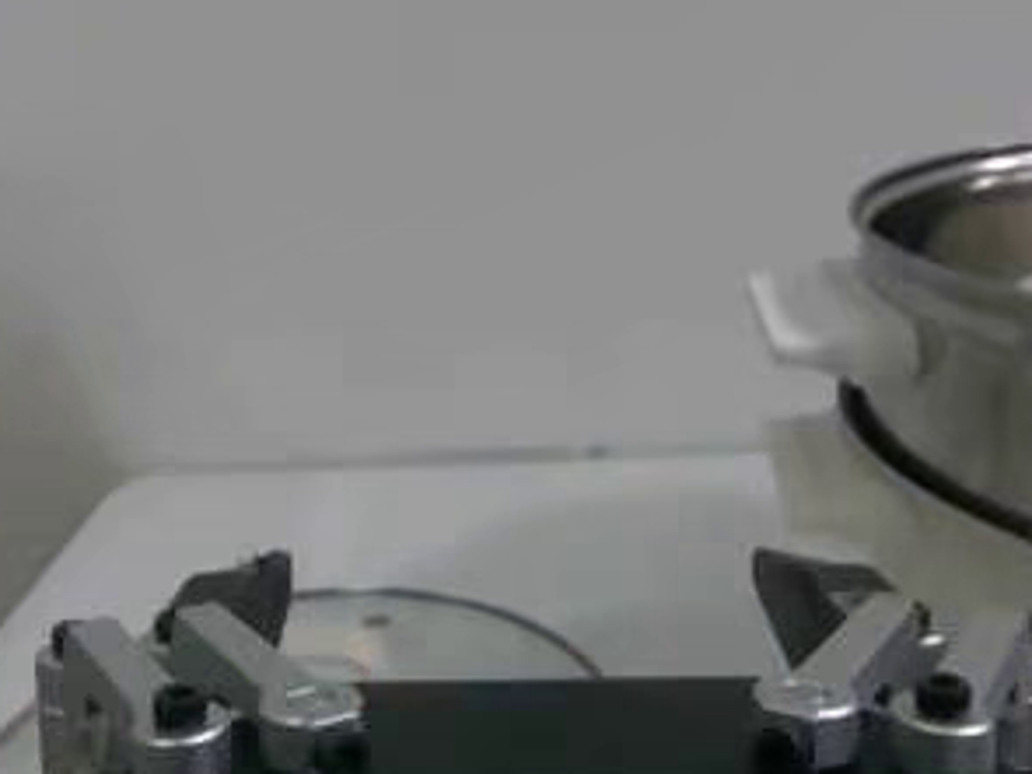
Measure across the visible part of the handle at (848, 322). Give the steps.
True size ≈ 4.1 cm
Edges: (768, 337), (899, 314)
Apparent size = √((899 - 768)² + (337 - 314)²) = 133 px
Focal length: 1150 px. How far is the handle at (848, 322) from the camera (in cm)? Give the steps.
Depth = focal length × true size / apparent size = 1150 × 4.1 / 133 = 35.5 cm
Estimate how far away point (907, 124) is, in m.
0.68
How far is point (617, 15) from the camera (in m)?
0.67
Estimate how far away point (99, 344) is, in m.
0.76
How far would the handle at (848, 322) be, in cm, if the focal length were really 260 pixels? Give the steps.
Depth = focal length × true size / apparent size = 260 × 4.1 / 133 = 8.0 cm
